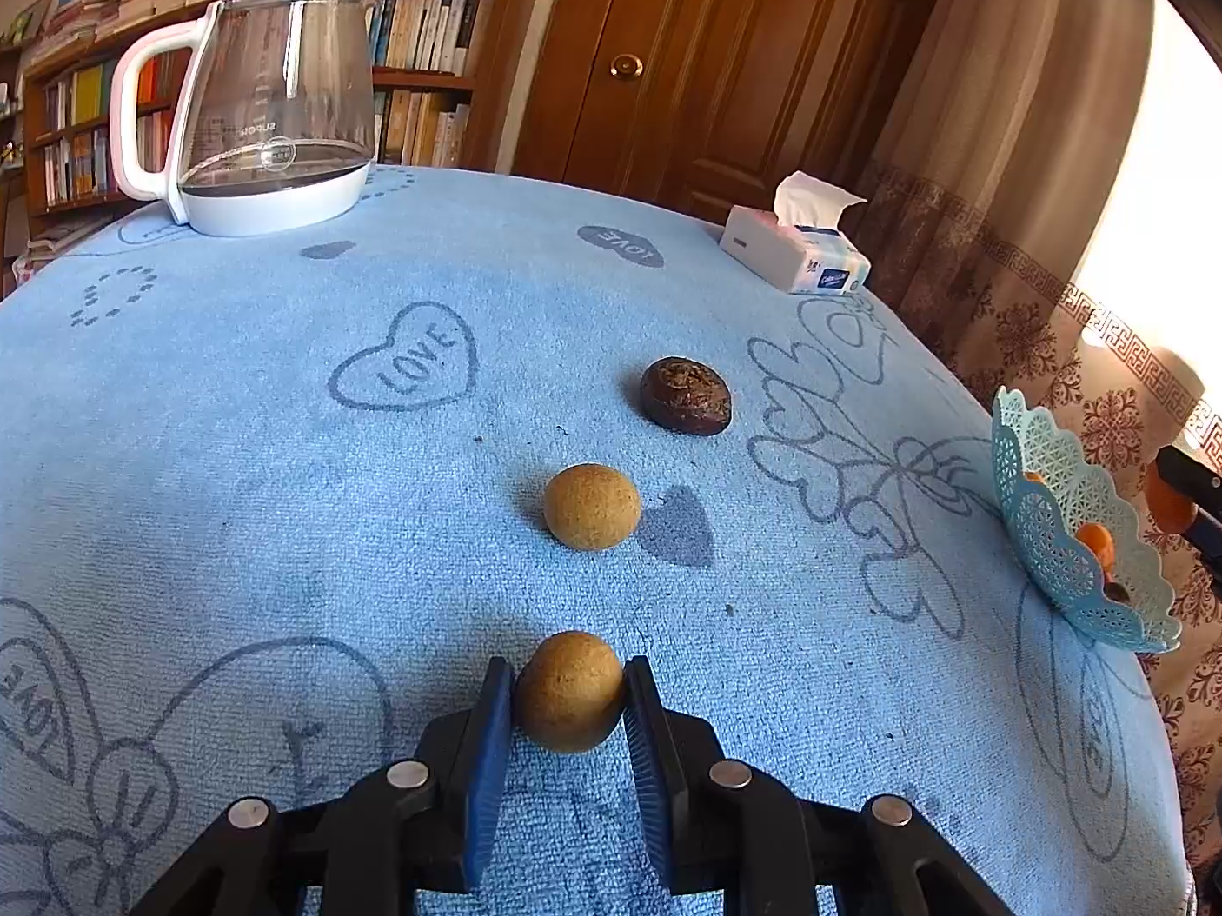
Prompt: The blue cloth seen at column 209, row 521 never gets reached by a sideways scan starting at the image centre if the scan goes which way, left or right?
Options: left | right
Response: right

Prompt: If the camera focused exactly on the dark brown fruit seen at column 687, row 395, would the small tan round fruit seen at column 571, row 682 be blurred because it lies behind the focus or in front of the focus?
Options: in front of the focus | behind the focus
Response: in front of the focus

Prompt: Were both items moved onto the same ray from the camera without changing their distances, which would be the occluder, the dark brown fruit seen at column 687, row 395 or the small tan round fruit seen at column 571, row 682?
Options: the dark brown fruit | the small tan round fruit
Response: the small tan round fruit

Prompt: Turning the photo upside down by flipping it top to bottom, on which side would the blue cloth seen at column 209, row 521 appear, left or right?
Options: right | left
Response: left

